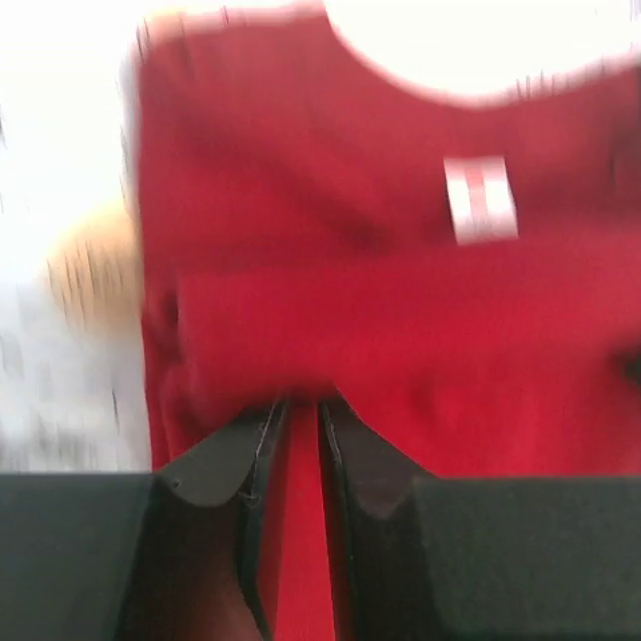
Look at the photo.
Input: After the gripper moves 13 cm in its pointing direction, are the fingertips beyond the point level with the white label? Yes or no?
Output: yes
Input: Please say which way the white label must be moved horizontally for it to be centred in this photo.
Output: left
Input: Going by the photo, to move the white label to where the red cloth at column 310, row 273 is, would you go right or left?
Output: left
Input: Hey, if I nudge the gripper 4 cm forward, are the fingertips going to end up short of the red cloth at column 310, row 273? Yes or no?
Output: no
